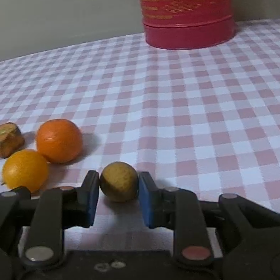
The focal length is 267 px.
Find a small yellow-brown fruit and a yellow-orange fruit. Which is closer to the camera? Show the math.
Small yellow-brown fruit: pixel (118, 180), depth ≈ 13.9 cm
Yellow-orange fruit: pixel (25, 170), depth ≈ 18.0 cm
Depths: 13.9 < 18.0
Closer to the camera: small yellow-brown fruit
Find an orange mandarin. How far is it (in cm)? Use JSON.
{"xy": [59, 140], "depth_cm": 19.9}
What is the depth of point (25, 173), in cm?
17.9
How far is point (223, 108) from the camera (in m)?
0.230
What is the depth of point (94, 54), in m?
0.429
